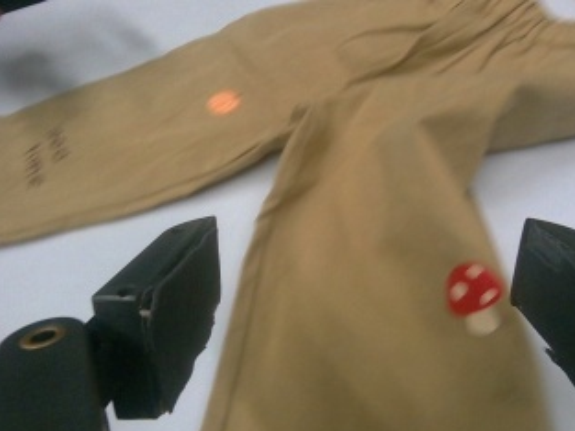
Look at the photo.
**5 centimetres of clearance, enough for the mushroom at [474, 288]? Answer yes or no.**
yes

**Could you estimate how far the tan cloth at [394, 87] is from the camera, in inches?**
approximately 10.3 inches

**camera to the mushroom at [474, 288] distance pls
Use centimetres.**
approximately 15.4 centimetres

